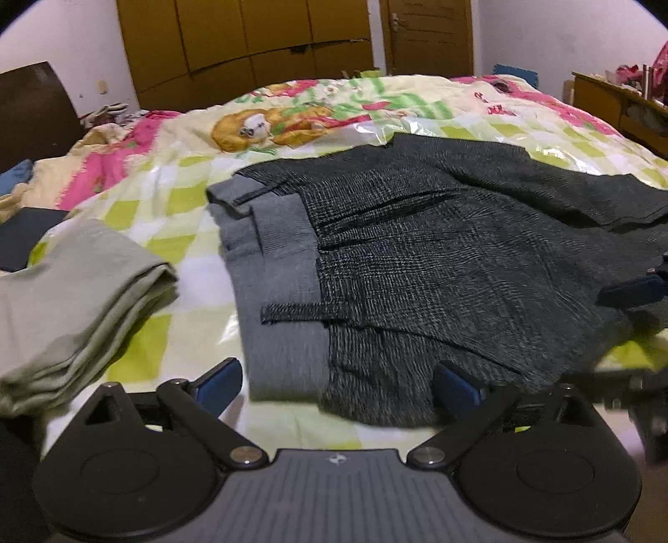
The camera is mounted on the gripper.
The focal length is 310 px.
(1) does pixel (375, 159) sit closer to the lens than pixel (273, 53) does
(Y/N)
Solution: Y
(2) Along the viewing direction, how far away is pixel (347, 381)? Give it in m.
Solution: 0.16 metres
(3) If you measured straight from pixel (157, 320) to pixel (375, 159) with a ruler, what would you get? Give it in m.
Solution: 0.27 metres
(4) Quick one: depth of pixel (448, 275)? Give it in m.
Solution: 0.20 metres
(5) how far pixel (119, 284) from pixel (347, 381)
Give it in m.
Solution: 0.18 metres
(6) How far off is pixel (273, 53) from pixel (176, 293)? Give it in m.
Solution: 2.06 metres
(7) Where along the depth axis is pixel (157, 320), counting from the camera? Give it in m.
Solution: 0.21 metres
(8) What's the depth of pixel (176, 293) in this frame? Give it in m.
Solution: 0.23 metres
